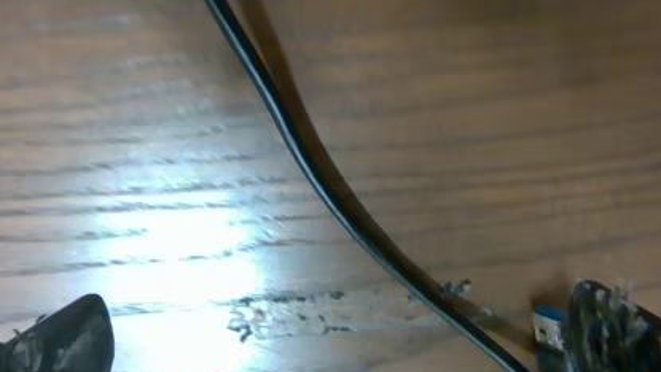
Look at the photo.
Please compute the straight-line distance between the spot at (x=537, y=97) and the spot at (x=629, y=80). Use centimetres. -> 2.6cm
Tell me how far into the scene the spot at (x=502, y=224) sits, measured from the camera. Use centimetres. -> 15.6cm
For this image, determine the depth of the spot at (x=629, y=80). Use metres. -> 0.140m
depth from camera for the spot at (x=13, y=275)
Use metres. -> 0.156m
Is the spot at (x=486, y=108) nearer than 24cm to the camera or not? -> yes
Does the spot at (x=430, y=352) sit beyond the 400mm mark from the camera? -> no
